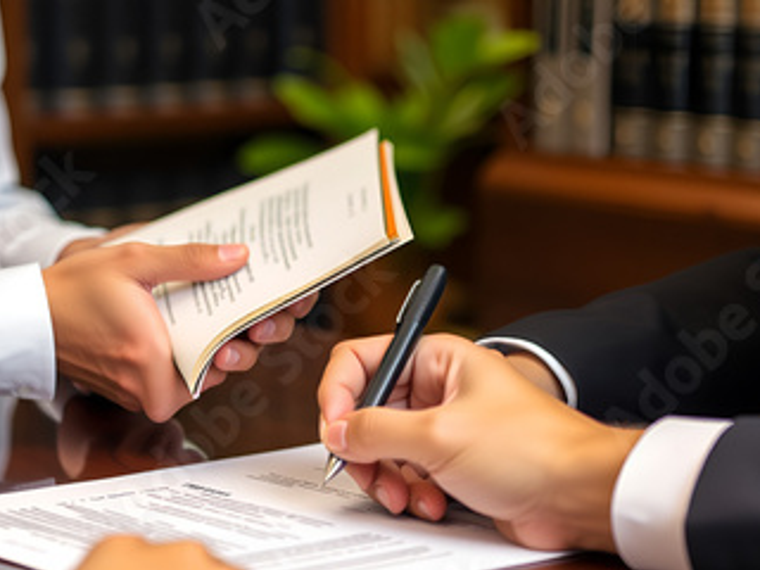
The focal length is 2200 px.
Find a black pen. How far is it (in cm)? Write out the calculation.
Pixel: (400, 345)
Opposite edges: (326, 483), (440, 267)
Size in pixels = √((440 − 326)² + (483 − 267)²) = 244 px
Actual size ≈ 11.0 cm
Distance = focal length × actual size / size in pixels = 2200 × 11.0 / 244 = 99.2 cm
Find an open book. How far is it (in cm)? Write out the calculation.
Pixel: (279, 243)
Opposite edges: (165, 319), (393, 165)
Size in pixels = √((393 − 165)² + (319 − 165)²) = 275 px
Actual size ≈ 13.6 cm
Distance = focal length × actual size / size in pixels = 2200 × 13.6 / 275 = 108.8 cm
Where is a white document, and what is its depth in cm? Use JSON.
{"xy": [231, 526], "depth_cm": 92.2}
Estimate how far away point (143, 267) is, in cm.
110.4
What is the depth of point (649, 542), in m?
0.875
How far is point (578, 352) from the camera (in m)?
1.055
